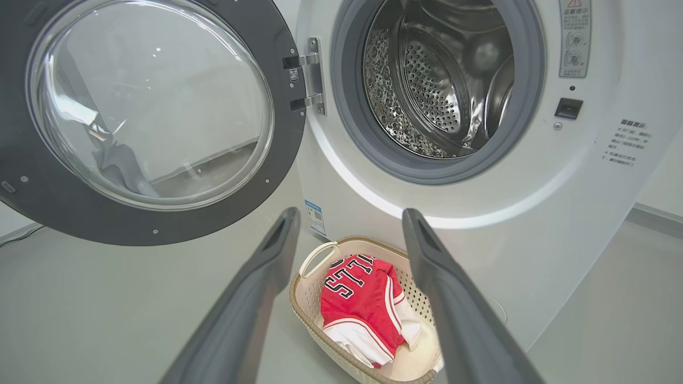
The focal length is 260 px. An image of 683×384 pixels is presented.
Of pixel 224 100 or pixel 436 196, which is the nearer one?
pixel 224 100

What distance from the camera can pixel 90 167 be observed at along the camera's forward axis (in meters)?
0.301

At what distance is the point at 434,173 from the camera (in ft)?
1.398

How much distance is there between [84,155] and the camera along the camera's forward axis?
295mm

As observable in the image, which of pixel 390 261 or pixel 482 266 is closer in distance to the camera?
pixel 482 266

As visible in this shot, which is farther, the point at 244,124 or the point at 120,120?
the point at 244,124

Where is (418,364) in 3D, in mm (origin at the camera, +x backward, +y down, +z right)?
(-473, 318, 146)

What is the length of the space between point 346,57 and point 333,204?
1.043 feet

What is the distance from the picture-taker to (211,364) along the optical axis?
0.050m

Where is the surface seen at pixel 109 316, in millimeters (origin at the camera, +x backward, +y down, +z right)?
(-599, 298, -541)

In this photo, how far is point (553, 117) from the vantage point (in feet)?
0.949

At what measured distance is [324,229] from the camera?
712 mm

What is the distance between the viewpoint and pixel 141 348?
53.4 centimetres

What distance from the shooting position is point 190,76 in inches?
13.35

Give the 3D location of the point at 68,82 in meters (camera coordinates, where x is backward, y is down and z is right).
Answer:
(-0.270, -0.118, -0.293)

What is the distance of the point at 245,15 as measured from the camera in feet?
1.212

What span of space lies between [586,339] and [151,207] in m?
0.812

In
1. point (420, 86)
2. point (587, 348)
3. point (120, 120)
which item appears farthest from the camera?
point (420, 86)

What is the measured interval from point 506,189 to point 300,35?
0.415 meters

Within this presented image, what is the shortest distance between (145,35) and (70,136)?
5.63 inches

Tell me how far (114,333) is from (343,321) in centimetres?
52.4

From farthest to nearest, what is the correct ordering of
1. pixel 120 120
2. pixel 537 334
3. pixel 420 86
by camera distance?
pixel 420 86 > pixel 537 334 > pixel 120 120

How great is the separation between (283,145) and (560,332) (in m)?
0.674
